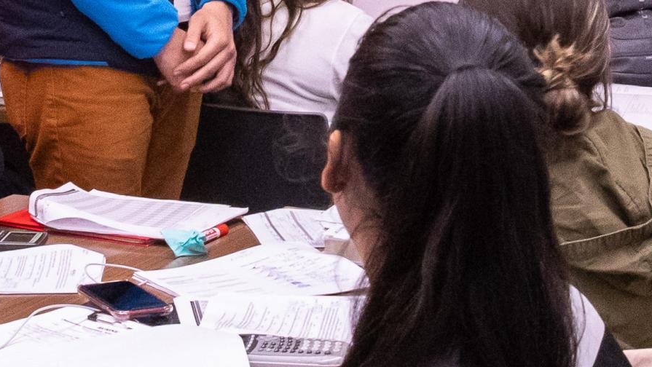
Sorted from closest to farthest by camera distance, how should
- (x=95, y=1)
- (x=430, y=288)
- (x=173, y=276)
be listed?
(x=430, y=288), (x=173, y=276), (x=95, y=1)

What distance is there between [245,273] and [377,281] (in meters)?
0.98

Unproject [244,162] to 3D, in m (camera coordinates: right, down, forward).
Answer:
(-0.17, -0.04, 2.66)

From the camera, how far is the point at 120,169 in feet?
8.48

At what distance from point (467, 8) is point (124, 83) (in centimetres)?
161

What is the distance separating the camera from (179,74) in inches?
99.8

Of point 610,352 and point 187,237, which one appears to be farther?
point 187,237

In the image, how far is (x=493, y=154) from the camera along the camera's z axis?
35.2 inches

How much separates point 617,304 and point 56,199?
1.04 meters

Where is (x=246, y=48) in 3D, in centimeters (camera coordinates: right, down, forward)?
(-17, -29, 277)

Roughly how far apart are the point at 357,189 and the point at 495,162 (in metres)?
0.15

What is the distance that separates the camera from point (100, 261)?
6.36ft

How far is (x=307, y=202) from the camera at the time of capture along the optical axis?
2.61m

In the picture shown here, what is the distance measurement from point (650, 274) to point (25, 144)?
5.49 ft

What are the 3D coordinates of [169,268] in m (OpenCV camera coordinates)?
(-0.24, 0.13, 1.95)

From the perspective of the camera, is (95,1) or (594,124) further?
(95,1)

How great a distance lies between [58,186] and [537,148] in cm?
182

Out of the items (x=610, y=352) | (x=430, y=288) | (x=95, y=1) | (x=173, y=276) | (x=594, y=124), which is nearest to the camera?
(x=430, y=288)

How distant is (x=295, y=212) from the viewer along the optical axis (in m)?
2.24

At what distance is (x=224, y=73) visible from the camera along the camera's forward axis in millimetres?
2598

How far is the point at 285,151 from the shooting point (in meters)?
2.48

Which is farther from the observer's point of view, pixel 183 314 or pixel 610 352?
pixel 183 314

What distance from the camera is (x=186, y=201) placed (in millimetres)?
2505
